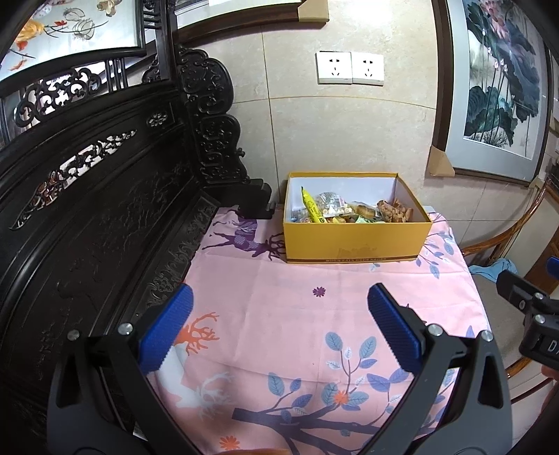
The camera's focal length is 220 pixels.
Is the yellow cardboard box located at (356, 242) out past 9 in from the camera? Yes.
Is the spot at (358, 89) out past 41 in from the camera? No.
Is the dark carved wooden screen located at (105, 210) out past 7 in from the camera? Yes.
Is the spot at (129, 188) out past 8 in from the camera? Yes.
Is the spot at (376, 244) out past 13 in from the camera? Yes.
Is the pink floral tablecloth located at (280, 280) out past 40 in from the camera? No.
